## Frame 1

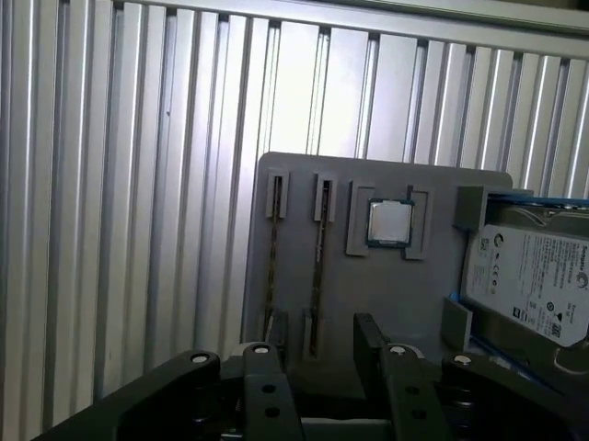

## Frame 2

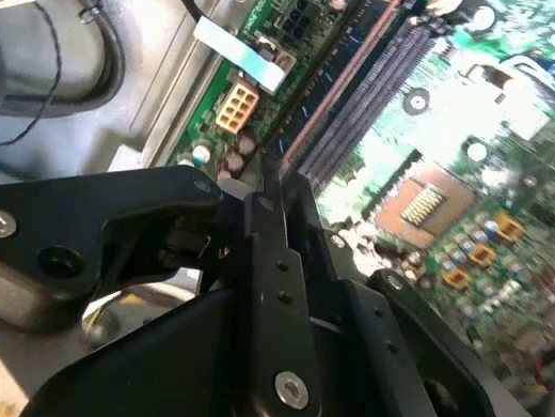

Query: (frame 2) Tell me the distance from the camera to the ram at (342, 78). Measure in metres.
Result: 0.141
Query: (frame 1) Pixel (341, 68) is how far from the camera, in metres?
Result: 0.284
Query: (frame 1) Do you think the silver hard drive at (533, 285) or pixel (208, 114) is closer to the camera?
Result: silver hard drive at (533, 285)
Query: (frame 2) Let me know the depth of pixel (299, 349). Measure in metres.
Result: 0.072
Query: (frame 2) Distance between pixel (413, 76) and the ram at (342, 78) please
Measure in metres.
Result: 0.052
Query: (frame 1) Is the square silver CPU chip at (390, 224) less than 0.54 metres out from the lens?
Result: Yep
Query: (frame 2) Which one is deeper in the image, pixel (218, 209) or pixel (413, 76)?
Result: pixel (413, 76)
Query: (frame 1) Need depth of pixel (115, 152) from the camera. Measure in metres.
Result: 0.284
